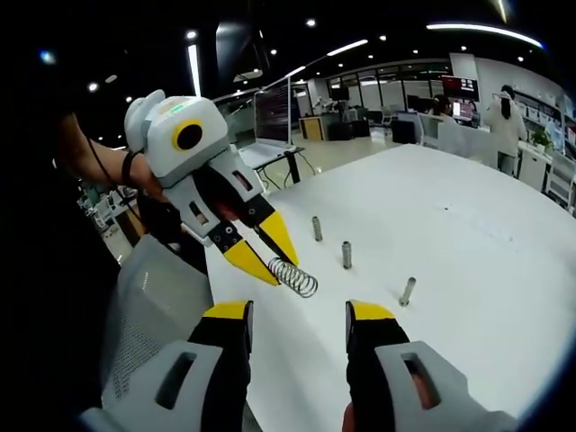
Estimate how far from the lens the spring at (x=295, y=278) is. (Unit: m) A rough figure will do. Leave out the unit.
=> 0.14
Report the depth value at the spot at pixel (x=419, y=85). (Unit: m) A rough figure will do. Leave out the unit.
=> 3.62
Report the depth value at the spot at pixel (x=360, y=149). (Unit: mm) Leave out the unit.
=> 3663
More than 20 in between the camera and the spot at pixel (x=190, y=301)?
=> No.
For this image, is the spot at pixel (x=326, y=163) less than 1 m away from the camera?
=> No.
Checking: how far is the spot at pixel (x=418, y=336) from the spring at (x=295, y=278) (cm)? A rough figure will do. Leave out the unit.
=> 21
